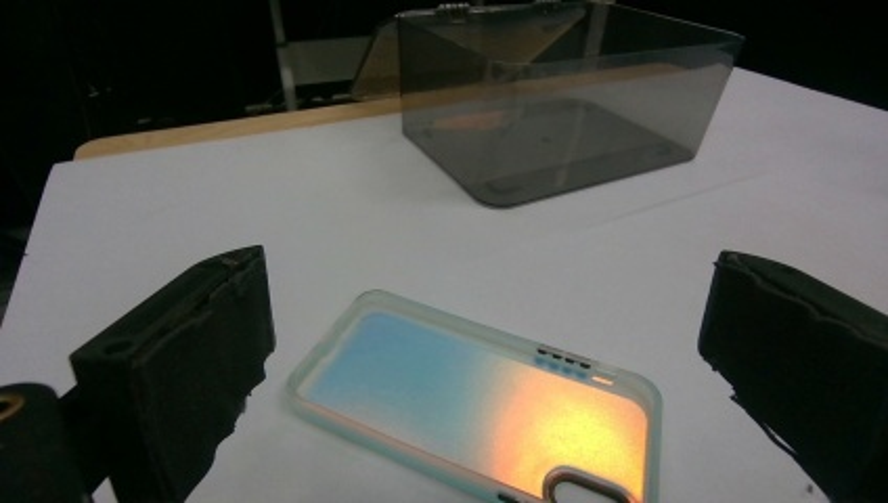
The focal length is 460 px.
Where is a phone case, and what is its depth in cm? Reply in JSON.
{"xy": [476, 403], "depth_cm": 19.6}
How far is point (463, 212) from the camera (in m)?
0.316
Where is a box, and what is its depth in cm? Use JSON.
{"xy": [566, 99], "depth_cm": 28.8}
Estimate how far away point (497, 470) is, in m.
0.173
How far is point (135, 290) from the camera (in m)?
0.244
